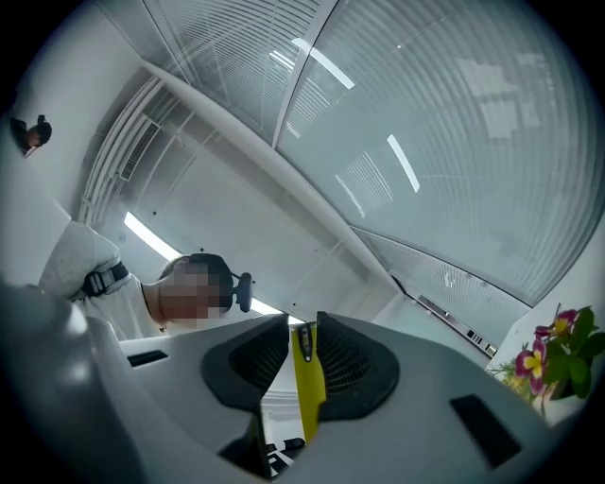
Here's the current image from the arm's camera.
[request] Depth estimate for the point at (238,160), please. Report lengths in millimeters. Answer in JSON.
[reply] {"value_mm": 1970}
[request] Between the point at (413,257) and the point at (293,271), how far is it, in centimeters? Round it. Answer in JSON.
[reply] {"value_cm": 214}
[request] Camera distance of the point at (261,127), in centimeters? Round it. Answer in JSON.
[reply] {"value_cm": 90}
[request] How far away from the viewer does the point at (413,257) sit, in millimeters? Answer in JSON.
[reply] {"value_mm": 926}
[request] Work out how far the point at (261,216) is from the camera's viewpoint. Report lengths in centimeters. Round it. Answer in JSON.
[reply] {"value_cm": 227}
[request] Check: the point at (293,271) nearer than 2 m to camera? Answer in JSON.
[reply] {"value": false}
